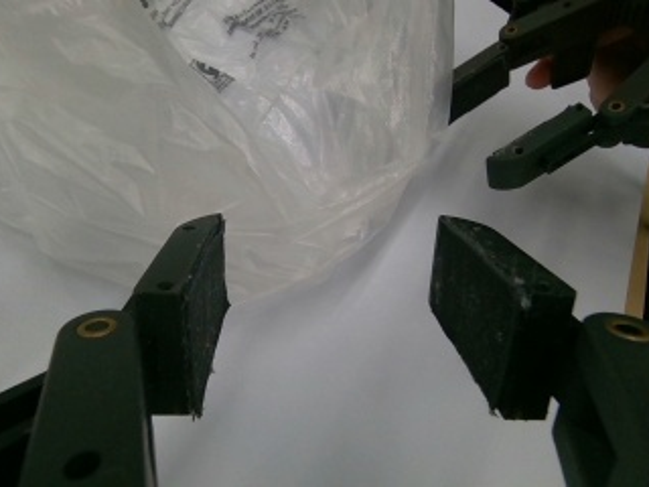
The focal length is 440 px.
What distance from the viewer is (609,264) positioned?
0.942 feet

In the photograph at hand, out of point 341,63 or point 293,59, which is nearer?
point 341,63

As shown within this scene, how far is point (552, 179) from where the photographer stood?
12.08 inches

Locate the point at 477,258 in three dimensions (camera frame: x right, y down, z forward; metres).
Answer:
(0.029, 0.003, 0.086)

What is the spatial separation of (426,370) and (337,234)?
0.08 meters

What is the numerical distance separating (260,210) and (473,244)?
0.08 metres

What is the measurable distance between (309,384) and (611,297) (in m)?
0.20

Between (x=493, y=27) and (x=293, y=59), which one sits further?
(x=493, y=27)

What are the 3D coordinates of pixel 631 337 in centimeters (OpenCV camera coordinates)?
(4.6, 1.4, 6.9)

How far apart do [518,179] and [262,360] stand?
0.413 ft

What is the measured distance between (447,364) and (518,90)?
241 millimetres

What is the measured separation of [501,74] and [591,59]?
5.1cm

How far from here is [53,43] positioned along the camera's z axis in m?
0.10

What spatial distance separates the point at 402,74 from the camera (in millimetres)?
195

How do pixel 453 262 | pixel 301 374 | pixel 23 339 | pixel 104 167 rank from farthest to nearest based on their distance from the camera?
pixel 301 374
pixel 23 339
pixel 104 167
pixel 453 262

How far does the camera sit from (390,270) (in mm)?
217

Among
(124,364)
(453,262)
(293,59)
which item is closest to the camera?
(124,364)

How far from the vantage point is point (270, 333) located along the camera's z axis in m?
0.18

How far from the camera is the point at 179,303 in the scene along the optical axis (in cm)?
7.0

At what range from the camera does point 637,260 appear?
0.30 m

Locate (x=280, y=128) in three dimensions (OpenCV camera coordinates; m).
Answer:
(-0.024, -0.061, 0.233)

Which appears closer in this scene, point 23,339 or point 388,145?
point 23,339

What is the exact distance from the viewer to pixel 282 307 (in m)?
0.18
